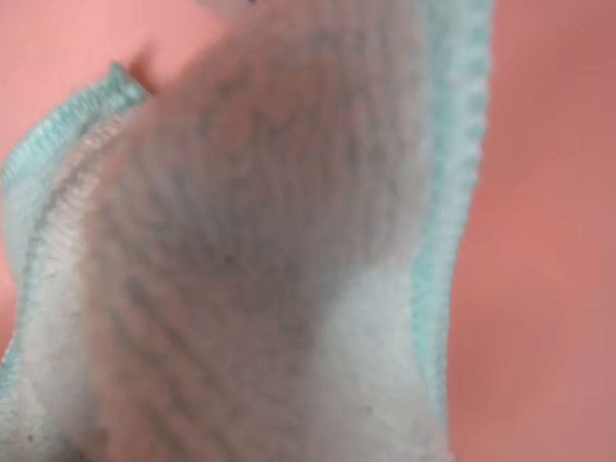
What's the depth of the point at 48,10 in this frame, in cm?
Approx. 10.4 centimetres
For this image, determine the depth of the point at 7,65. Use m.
Approx. 0.110 metres
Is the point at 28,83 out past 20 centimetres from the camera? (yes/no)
No
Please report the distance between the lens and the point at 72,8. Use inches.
Approx. 4.1 inches
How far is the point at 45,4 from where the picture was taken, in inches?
Approx. 4.1 inches
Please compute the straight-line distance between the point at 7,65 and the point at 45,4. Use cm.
Approx. 1.7 centimetres
